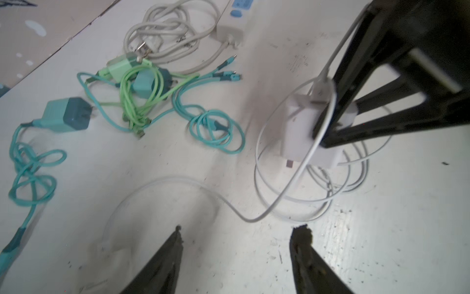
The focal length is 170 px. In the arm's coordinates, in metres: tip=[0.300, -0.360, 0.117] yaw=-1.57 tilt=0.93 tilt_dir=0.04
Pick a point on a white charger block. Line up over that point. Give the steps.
White charger block: at (234, 23)
Going straight down, the gripper lands at: (237, 235)
Offset right in the image ≈ 0.000 m
Offset up in the image ≈ 0.302 m
Image right, in the arm's axes = (cos(yaw), sin(yaw)) = (cos(-1.57), sin(-1.57)) = (0.001, -1.000)
Image up, in the arm's axes = (-sin(yaw), cos(yaw)) = (1.000, 0.001)
Move = offset right × image right + offset up × image up = 0.000 × (0.001, -1.000) + 0.302 × (1.000, 0.001) = (0.302, 0.000) m
Target = tip + move = (0.300, -0.360) + (0.302, 0.000) = (0.602, -0.360) m
Length of the move = √(0.302² + 0.000²) = 0.302 m
Lined up before the move (within 0.02 m)? 0.302 ≥ 0.02, so no
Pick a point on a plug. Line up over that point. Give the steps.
Plug: at (67, 112)
Going straight down, the gripper lands at: (237, 235)
Offset right in the image ≈ -0.234 m
Offset up in the image ≈ 0.145 m
Image right, in the arm's axes = (cos(yaw), sin(yaw)) = (cos(-1.57), sin(-1.57)) = (0.001, -1.000)
Image up, in the arm's axes = (-sin(yaw), cos(yaw)) = (1.000, 0.001)
Move = offset right × image right + offset up × image up = -0.234 × (0.001, -1.000) + 0.145 × (1.000, 0.001) = (0.145, 0.234) m
Target = tip + move = (0.300, -0.360) + (0.145, 0.234) = (0.445, -0.126) m
Length of the move = √(0.145² + 0.234²) = 0.275 m
Lined up before the move (within 0.02 m)? 0.275 ≥ 0.02, so no
